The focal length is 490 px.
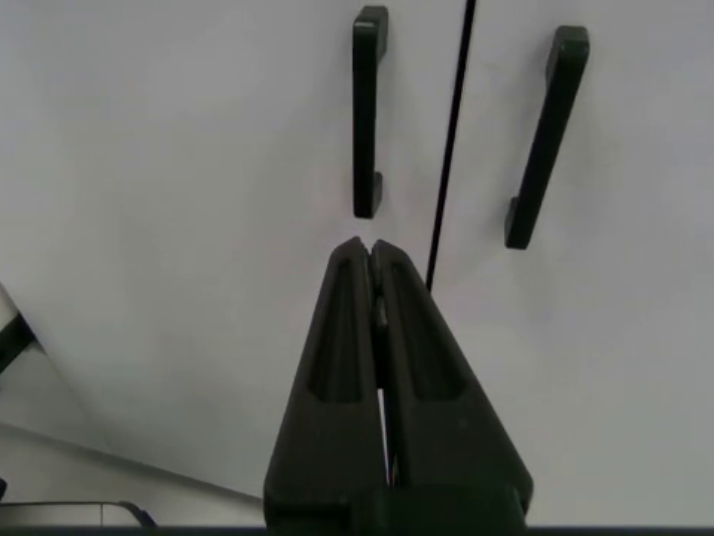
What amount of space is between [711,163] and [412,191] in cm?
13.7

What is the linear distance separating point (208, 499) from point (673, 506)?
54.8 centimetres

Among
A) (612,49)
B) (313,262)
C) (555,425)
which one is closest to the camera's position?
(612,49)

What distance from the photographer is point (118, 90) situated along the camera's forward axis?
26.0 centimetres

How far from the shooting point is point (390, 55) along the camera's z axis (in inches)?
8.65

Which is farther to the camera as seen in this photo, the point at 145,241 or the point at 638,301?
the point at 145,241

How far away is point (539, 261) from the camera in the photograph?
0.280 m

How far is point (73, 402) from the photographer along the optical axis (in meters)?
0.574

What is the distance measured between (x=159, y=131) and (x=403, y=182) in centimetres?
14.3

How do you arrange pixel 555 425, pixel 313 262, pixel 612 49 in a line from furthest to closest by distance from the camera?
pixel 555 425, pixel 313 262, pixel 612 49

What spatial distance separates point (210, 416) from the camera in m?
0.502

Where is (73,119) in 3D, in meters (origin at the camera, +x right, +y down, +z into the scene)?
(-0.171, -0.089, 0.281)

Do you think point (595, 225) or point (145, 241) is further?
point (145, 241)

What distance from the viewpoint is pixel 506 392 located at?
0.363 metres

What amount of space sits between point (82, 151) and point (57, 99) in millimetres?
34

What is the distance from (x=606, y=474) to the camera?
0.408m

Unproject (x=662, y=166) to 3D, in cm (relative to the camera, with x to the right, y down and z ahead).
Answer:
(14.1, -4.7, 22.9)

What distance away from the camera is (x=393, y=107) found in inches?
9.33

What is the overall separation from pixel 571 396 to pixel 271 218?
24.7cm

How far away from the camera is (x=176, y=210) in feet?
1.031

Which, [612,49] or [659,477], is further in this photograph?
[659,477]

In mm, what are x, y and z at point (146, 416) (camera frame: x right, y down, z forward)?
(-242, 170, 542)

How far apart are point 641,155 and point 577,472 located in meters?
0.298
